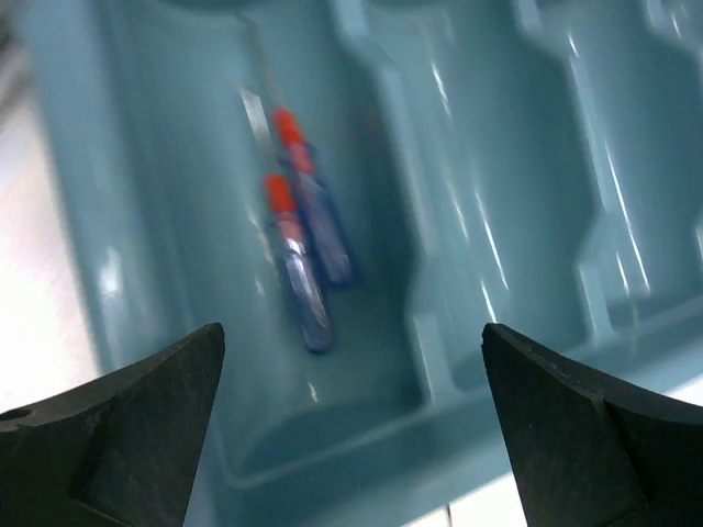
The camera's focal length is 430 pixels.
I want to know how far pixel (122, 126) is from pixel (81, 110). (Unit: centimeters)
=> Around 1.9 cm
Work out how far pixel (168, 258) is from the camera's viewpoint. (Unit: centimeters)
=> Around 20.6 cm
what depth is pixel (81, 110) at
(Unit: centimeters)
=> Around 13.9 cm
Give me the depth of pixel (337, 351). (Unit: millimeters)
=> Around 239 mm
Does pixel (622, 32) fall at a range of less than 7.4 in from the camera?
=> No
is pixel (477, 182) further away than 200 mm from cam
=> Yes
